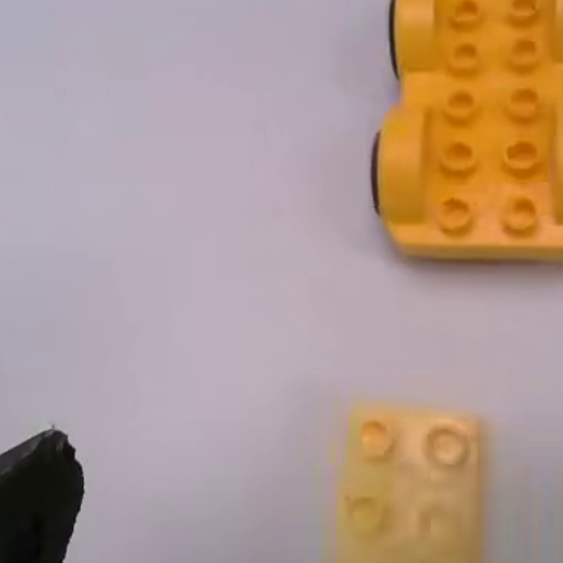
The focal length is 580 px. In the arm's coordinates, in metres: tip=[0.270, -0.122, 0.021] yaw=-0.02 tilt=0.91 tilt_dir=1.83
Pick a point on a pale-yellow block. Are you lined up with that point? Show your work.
Pale-yellow block: pixel (409, 525)
Where the gripper would land, going straight down: (407, 475)
Offset right in the image ≈ -0.001 m
Offset up in the image ≈ -0.010 m
Image right, in the arm's axes = (cos(yaw), sin(yaw)) = (cos(-0.02), sin(-0.02)) = (1.000, -0.020)
Image up, in the arm's axes = (-sin(yaw), cos(yaw)) = (0.020, 1.000)
Move = offset right × image right + offset up × image up = -0.001 × (1.000, -0.020) + (-0.010) × (0.020, 1.000) = (-0.001, -0.010) m
Goal = tip + move = (0.270, -0.122) + (-0.001, -0.010) = (0.269, -0.132) m
Distance to move = √((-0.001)² + (-0.010)²) = 0.010 m
Lined up (within 0.02 m)? 0.010 < 0.02, so yes
